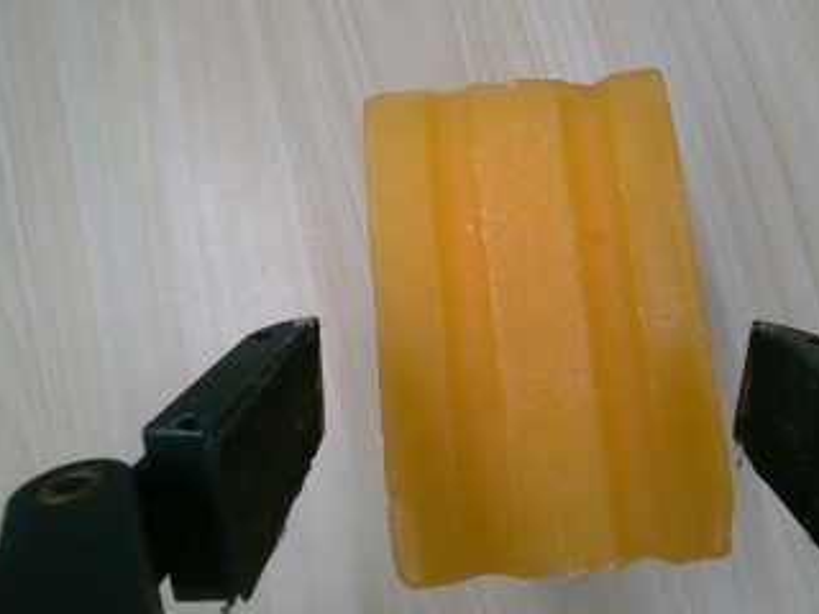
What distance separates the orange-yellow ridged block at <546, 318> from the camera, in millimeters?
115 mm, roughly.
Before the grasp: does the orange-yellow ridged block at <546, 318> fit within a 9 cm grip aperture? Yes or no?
yes
